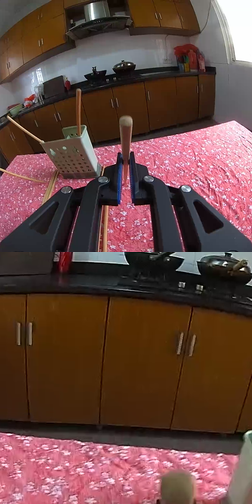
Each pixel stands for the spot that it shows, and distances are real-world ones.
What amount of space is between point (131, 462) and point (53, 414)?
3.933 ft

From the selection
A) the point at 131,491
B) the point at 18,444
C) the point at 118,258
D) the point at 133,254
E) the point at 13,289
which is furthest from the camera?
the point at 118,258

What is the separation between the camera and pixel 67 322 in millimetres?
1344

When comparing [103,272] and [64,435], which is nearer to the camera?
[64,435]

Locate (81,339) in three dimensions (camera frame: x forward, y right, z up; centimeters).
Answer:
(137.6, -20.8, 18.2)

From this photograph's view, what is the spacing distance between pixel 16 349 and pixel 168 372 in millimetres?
754

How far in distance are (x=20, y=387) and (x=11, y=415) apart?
0.591 feet

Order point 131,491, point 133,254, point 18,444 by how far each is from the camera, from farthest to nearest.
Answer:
point 133,254
point 18,444
point 131,491

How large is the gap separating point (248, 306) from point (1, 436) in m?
1.321

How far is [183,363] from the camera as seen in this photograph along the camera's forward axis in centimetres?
143.0

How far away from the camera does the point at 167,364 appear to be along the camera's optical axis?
1.432 metres

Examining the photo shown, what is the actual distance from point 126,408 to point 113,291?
0.603 meters

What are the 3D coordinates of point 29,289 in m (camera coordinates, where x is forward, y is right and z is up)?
(1.281, -0.448, 0.420)

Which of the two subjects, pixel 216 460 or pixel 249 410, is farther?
pixel 249 410

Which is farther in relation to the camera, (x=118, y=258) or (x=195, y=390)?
(x=118, y=258)

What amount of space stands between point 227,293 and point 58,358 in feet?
3.124

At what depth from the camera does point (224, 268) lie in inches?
56.35

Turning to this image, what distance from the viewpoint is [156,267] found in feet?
4.705

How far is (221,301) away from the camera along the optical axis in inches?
52.28

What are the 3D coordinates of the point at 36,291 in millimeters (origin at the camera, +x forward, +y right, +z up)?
(1284, -417, 406)

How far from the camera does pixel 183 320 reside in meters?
1.347

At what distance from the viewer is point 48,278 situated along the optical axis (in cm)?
152.1

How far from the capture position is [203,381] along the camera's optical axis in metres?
1.468
